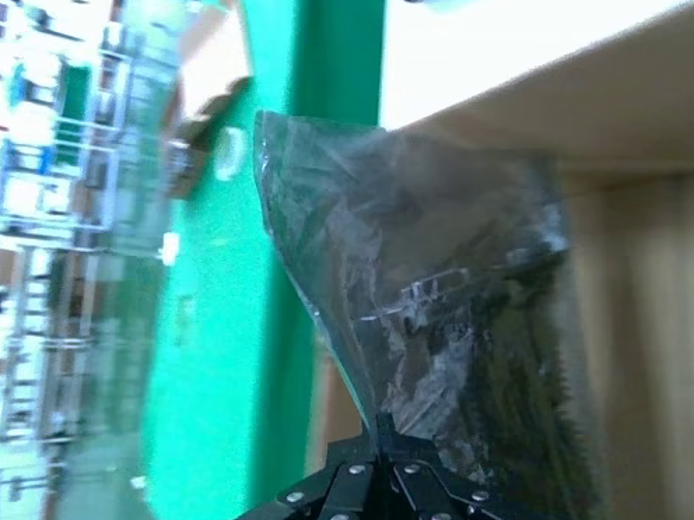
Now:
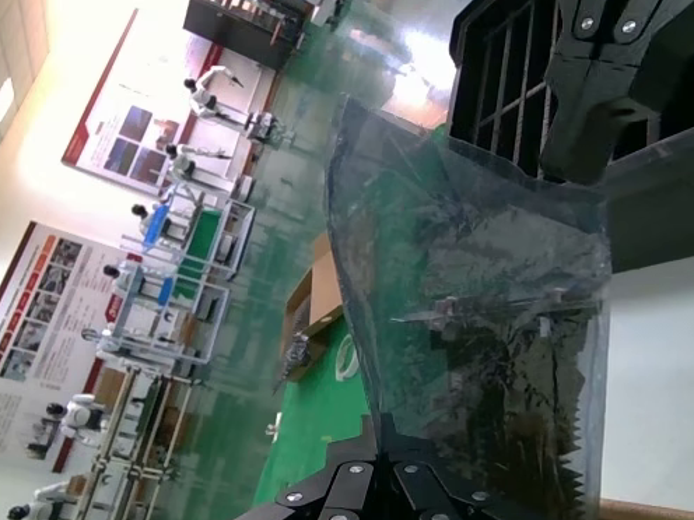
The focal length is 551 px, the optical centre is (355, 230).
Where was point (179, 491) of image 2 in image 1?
[104, 355]
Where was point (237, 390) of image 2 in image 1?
[143, 252]
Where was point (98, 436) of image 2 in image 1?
[5, 318]
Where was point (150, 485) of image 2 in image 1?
[72, 355]
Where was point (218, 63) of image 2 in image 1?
out of view
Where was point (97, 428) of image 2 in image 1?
[1, 310]
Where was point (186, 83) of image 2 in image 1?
out of view
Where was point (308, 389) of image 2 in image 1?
[195, 200]
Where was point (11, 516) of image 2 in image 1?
out of view
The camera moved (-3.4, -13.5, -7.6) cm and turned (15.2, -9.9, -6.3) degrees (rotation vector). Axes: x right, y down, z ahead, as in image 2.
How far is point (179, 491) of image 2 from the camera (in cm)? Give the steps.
Same point in image 1: (104, 355)
Lens distortion: small
Corrected for the turn = (104, 355) rotated by (-15.2, 9.9, 6.3) degrees = (174, 483)
Parallax in y = 483 - 491 = -8 px, too small to triangulate
Estimated depth ~ 560.0 cm
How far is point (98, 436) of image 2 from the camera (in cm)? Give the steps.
Same point in image 1: (5, 318)
Lens distortion: small
Corrected for the turn = (5, 318) rotated by (-15.2, 9.9, 6.3) degrees = (93, 428)
Parallax in y = 428 - 436 = -8 px, too small to triangulate
Estimated depth ~ 642.9 cm
